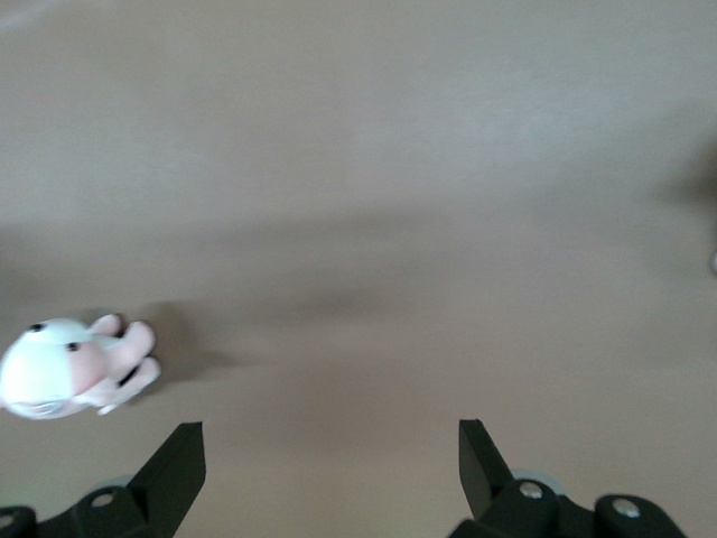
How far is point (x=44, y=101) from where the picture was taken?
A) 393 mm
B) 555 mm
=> B
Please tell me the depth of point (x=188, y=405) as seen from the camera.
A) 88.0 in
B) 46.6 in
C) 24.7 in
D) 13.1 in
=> C
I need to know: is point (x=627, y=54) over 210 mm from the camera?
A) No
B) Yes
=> B
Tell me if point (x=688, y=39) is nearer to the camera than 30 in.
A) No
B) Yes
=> B
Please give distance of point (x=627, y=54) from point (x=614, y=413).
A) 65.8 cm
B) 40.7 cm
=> B
